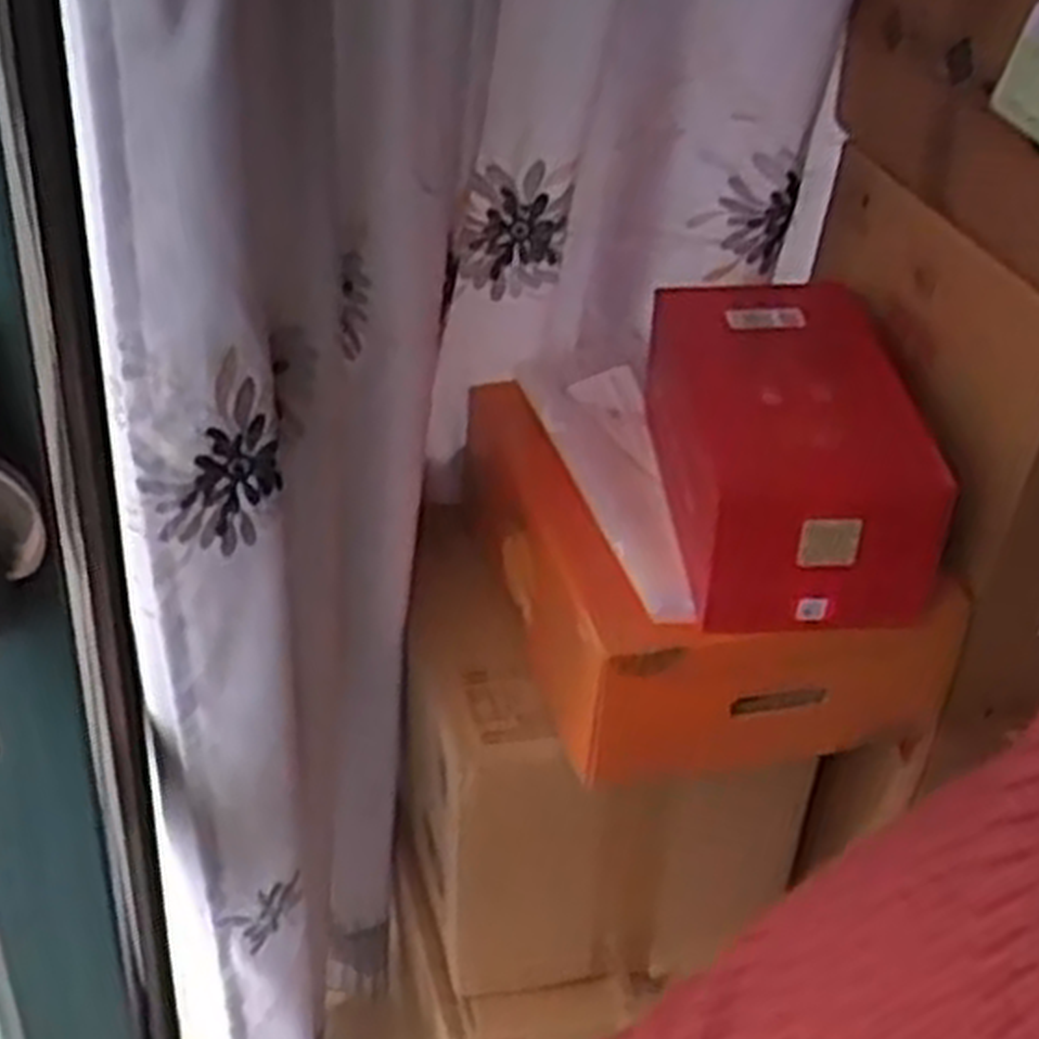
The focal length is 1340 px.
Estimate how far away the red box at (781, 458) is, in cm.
101.8
